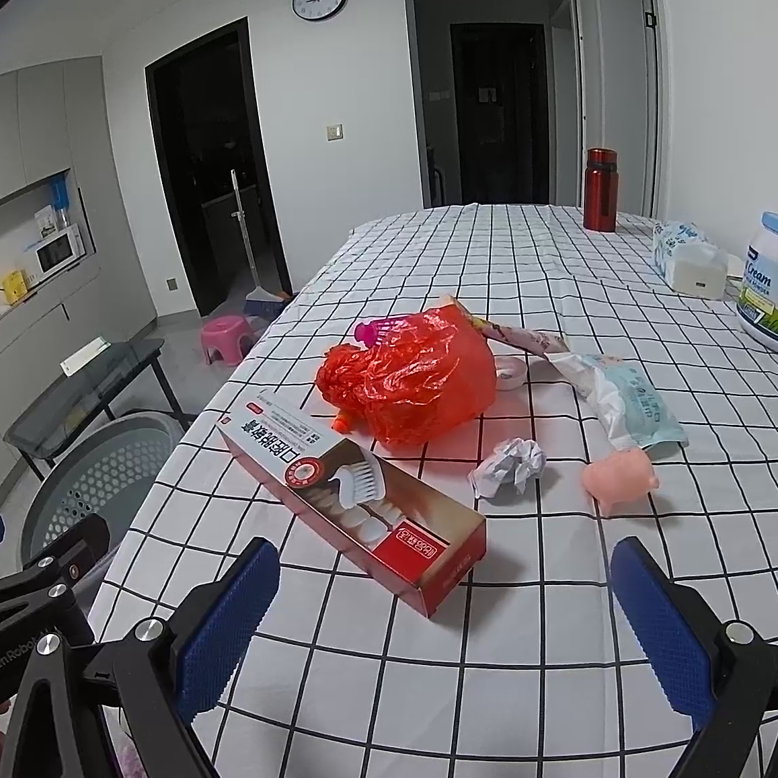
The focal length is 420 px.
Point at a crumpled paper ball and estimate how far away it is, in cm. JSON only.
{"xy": [506, 473], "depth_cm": 24.6}
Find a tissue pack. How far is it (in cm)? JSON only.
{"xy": [688, 257], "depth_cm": 46.7}
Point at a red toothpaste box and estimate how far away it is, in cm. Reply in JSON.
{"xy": [356, 496], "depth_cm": 22.0}
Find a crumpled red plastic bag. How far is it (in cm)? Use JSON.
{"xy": [415, 381], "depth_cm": 25.4}
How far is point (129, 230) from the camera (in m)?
2.09
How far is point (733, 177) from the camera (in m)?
0.63
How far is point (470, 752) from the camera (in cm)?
14.5
